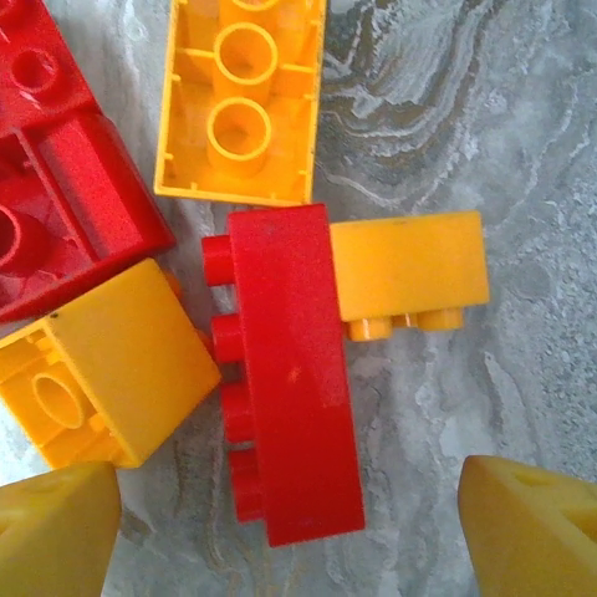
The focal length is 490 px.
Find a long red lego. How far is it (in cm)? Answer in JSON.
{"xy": [290, 373], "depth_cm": 9.1}
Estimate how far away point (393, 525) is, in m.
0.126
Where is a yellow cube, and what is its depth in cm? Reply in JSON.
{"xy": [103, 361], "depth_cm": 8.5}
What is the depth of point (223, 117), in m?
0.101
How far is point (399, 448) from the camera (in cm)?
12.7
